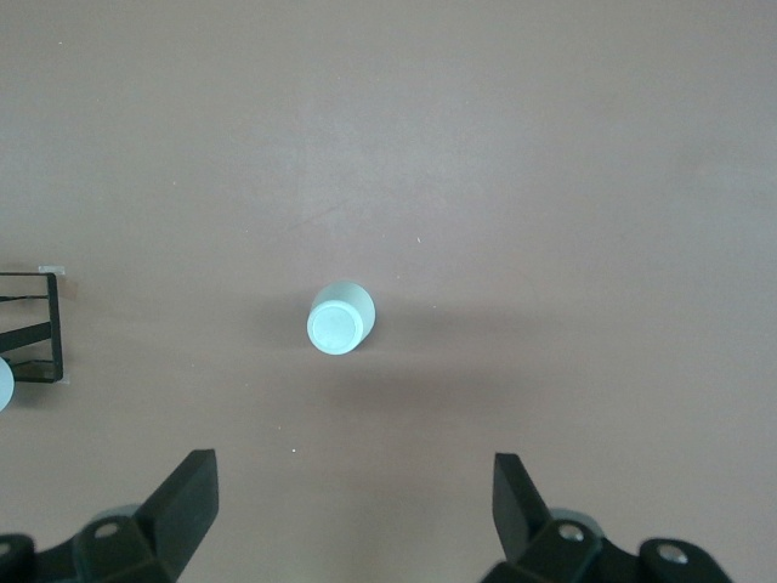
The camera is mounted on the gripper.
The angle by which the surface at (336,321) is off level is 4°.
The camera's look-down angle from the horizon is 82°.
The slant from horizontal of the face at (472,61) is 0°.
